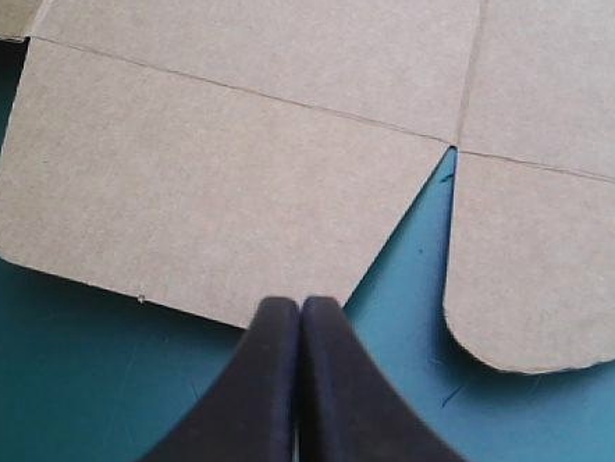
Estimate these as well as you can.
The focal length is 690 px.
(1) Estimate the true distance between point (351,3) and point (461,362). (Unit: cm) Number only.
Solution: 15.4
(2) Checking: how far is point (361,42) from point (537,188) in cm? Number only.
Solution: 9.2
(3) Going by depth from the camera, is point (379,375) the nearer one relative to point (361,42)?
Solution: yes
